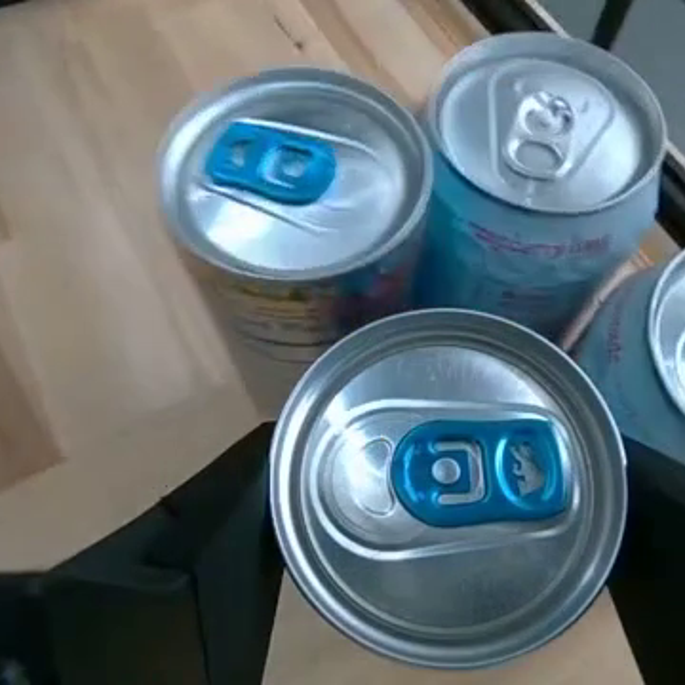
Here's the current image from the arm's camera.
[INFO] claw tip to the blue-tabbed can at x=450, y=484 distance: 0.021 m
